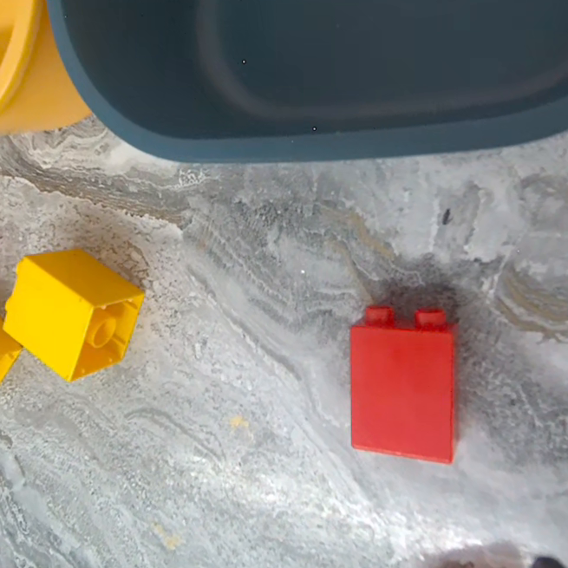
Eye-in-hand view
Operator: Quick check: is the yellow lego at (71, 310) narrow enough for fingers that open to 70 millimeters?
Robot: Yes.
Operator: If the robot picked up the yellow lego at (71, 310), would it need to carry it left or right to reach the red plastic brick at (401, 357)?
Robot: right
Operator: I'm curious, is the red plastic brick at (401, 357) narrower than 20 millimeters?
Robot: No.
